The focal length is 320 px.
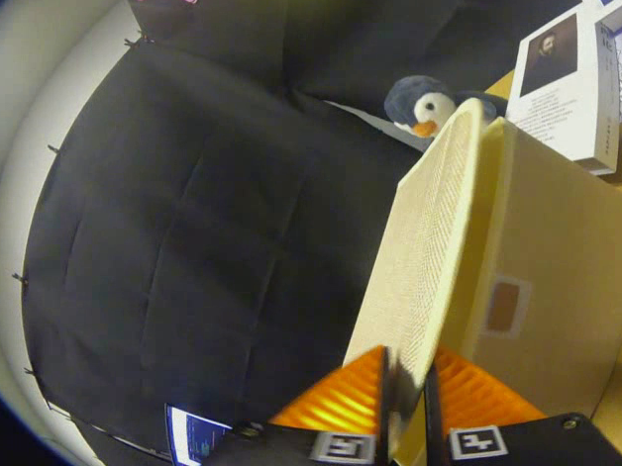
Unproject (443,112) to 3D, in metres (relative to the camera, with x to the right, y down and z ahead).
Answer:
(0.170, -0.189, 0.384)

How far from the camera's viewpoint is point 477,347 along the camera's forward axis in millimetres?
134

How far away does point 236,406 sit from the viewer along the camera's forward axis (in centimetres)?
99.9

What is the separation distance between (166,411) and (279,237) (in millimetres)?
834

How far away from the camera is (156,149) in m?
1.077

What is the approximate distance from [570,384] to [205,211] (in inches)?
42.91

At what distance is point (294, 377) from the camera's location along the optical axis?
3.390 feet

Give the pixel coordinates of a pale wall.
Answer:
(17, 145)

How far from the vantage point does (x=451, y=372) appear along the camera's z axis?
103 millimetres

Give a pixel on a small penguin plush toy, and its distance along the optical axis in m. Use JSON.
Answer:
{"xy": [425, 108], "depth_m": 0.381}

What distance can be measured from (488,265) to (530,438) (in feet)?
0.333

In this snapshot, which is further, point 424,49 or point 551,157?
point 424,49

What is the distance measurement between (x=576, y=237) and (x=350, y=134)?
3.511ft

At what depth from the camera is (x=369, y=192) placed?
1114 millimetres

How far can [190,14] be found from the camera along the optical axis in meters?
0.836

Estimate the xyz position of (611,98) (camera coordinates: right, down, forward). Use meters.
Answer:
(0.268, -0.148, 0.179)

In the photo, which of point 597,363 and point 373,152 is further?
point 373,152

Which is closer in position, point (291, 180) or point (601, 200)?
point (601, 200)

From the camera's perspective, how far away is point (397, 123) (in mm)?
435
